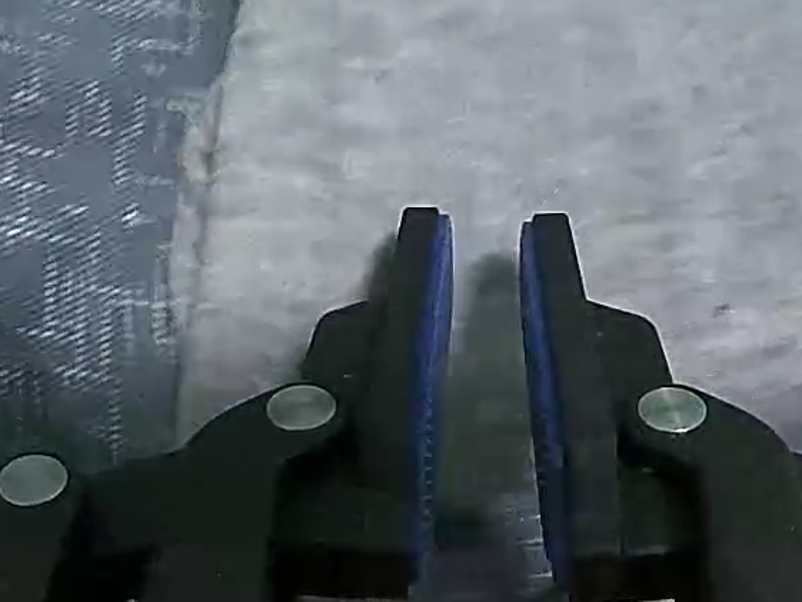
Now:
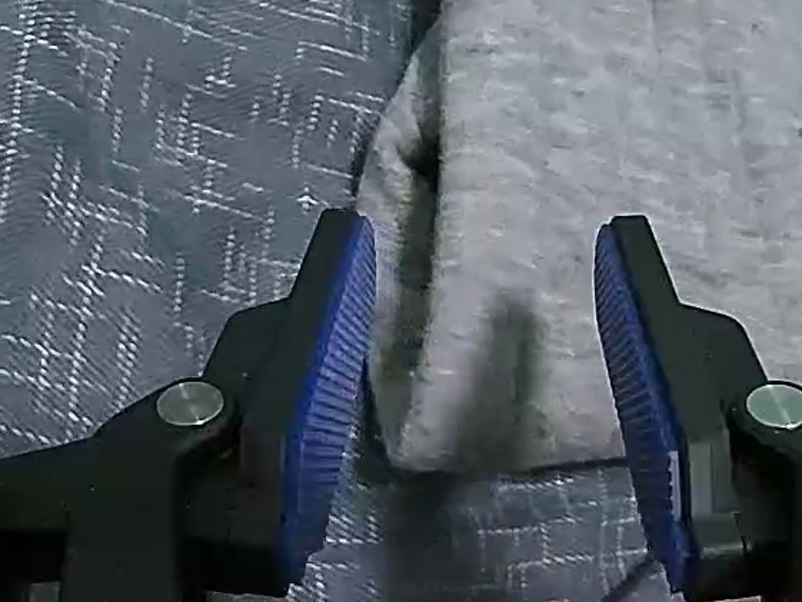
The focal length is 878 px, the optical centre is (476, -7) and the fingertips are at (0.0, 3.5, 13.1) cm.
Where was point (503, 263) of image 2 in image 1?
[277, 300]
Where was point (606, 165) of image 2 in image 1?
[423, 159]
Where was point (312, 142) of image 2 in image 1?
[138, 150]
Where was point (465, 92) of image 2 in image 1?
[238, 95]
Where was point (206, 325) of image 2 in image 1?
[27, 364]
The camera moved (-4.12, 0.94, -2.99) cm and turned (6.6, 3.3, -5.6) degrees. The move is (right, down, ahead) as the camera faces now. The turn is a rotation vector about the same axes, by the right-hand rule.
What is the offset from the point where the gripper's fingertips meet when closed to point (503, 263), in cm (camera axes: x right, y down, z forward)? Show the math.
Same point in image 1: (277, 300)
Lens distortion: large, but it mostly cancels out here
Corrected for the turn = (277, 300) rotated by (-6.6, -3.3, 5.6) degrees = (176, 400)
Parallax in x = 176 − 503 = -327 px
Pixels from centre = 176 − 476 = -300 px
Depth = (focal length × move right − pixels from centre × move ahead) / parallax = (878 × (-4.12) − (-300) × (-2.99)) / (-327) = (-3617.36 − 897) / (-327) = -4514.36 / (-327) = 13.8 cm
Right of the camera ≈ 0.4 cm
Down from the camera ≈ 4.4 cm
From the fingertips = (right, down, depth) − fingertips = (0.4, 4.4, 13.8) − (0.0, 3.5, 13.1) = (0.4, 0.9, 0.7) cm
If I closed now, would that point be between the fingertips? maybe
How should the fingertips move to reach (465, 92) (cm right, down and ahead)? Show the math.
Same point in image 1: (238, 95)
Lens distortion: small
Corrected for the turn = (238, 95) rotated by (-6.6, -3.3, 5.6) degrees = (163, 175)
Parallax in x = 163 − 465 = -302 px
Pixels from centre = 163 − 476 = -313 px
Depth = (focal length × move right − pixels from centre × move ahead) / parallax = (878 × (-4.12) − (-313) × (-2.99)) / (-302) = (-3617.36 − 935.87) / (-302) = -4553.23 / (-302) = 15.1 cm
Right of the camera = (x − centre x) × depth / focal length = (465 − 476) × 15.1 / 878 = -0.2 cm
Down from the camera = (y − centre y) × depth / focal length = (92 − (-7)) × 15.1 / 878 = 1.7 cm
From the fingertips = (right, down, depth) − fingertips = (-0.2, 1.7, 15.1) − (0.0, 3.5, 13.1) = (-0.2, -1.8, 2.0) cm
If I closed now, would that point be between the fingertips? no
